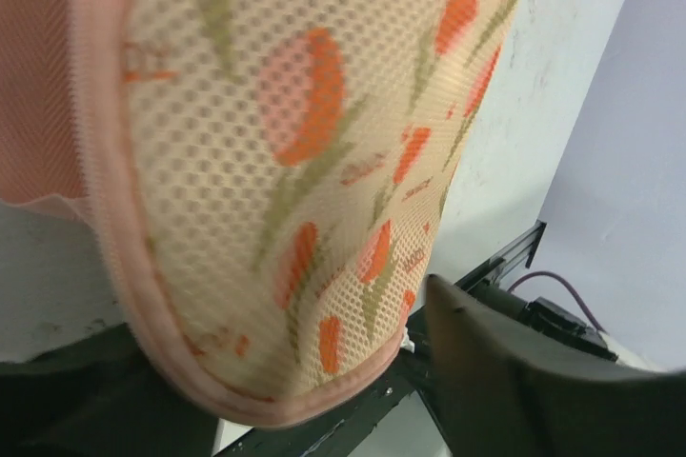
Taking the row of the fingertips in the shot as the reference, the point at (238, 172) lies above it.
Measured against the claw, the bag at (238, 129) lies left.
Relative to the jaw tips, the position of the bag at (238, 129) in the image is higher.
